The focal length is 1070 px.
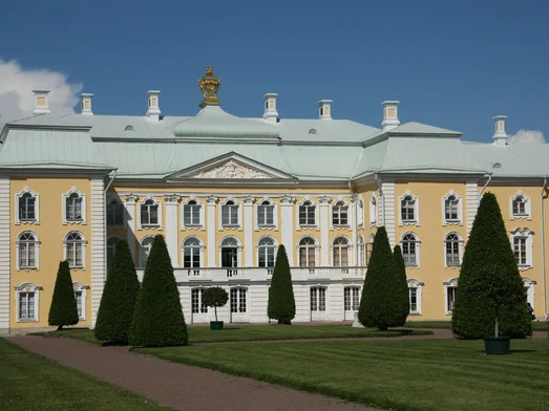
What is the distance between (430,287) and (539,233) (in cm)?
861

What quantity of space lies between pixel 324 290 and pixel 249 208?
6532 mm

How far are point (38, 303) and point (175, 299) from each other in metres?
20.0

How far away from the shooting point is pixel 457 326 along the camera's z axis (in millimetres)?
34864

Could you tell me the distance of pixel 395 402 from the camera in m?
18.7

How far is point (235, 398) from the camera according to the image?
20.5 m

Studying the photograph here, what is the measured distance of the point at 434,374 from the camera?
23137mm

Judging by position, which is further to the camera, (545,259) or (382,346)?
(545,259)

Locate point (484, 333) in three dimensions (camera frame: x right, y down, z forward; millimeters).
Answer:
(6705, 4107, 34242)

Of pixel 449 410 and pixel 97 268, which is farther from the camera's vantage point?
pixel 97 268

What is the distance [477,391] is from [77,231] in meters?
37.8

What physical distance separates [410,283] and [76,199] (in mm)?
18551

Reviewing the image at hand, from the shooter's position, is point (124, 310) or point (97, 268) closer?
point (124, 310)

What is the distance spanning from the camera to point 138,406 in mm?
19257

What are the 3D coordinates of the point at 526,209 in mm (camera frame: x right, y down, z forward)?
(14881, 217, 63333)

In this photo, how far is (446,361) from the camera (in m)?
26.7

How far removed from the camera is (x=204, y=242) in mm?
60549

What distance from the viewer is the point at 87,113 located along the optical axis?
63.6 meters

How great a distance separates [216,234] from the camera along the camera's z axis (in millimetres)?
60770

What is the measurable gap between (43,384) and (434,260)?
38.5 meters

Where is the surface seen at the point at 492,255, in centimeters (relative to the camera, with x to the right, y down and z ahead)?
(694, 159, 3409)

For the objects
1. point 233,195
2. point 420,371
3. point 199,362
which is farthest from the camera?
point 233,195

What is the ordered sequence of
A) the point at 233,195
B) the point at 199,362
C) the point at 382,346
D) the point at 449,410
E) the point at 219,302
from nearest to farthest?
the point at 449,410, the point at 199,362, the point at 382,346, the point at 219,302, the point at 233,195
